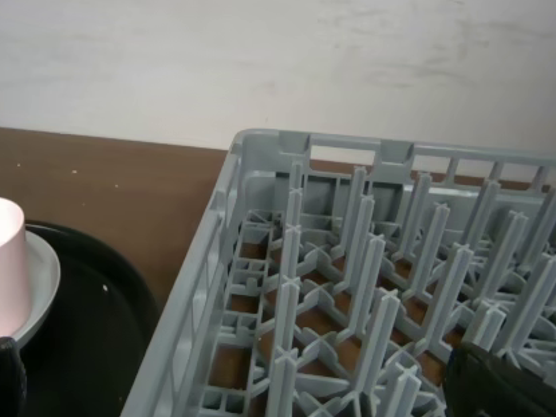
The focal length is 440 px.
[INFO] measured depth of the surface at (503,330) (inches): 13.1
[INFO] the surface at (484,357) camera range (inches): 3.5
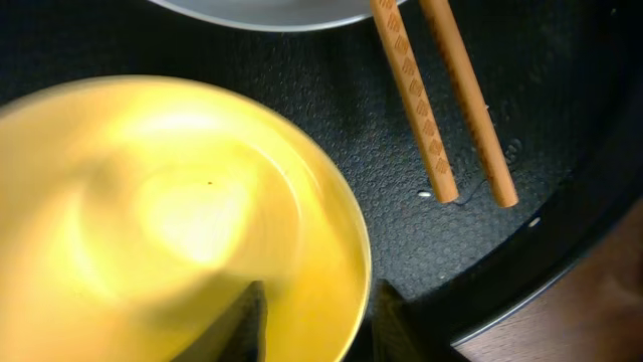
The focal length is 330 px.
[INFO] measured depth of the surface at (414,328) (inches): 2.6
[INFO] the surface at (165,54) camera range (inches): 4.9
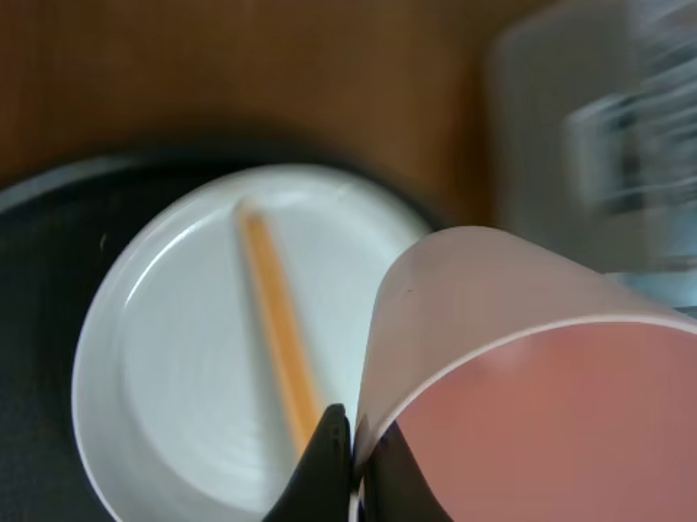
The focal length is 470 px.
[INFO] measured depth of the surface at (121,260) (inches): 8.2
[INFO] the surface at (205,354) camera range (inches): 8.9
